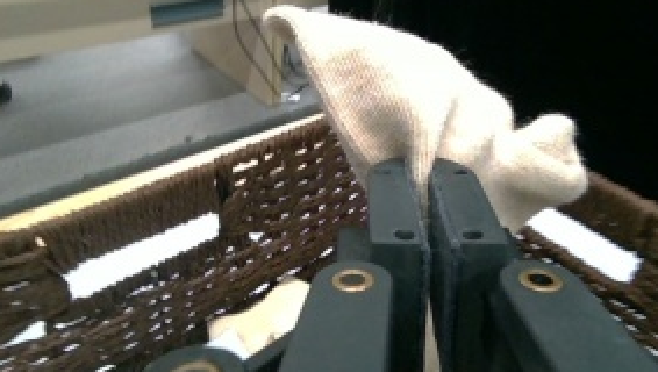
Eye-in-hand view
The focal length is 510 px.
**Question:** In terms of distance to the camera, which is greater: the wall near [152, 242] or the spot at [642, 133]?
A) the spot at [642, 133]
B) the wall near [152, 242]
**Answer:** A

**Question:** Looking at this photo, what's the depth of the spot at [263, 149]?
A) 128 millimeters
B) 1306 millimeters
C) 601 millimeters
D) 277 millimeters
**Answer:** D

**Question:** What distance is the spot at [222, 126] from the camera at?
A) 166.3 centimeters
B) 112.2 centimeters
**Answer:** A

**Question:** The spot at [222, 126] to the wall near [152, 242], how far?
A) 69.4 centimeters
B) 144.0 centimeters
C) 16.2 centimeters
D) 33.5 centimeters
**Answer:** B

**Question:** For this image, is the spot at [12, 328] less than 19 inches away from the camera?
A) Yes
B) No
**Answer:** A

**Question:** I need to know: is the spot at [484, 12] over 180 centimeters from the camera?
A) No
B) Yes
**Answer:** A

